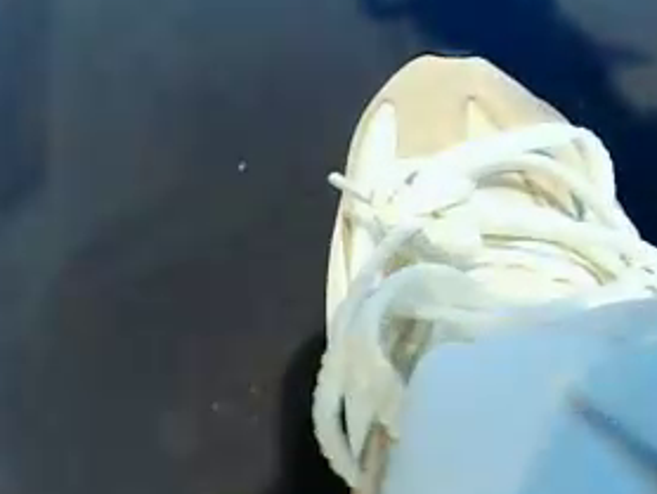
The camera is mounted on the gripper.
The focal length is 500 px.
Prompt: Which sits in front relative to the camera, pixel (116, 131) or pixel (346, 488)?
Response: pixel (346, 488)

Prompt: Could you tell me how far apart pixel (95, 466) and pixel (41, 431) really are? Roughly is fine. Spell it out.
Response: three centimetres

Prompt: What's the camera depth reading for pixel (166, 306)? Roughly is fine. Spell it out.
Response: twenty centimetres

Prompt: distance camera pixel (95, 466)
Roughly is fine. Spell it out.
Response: seventeen centimetres

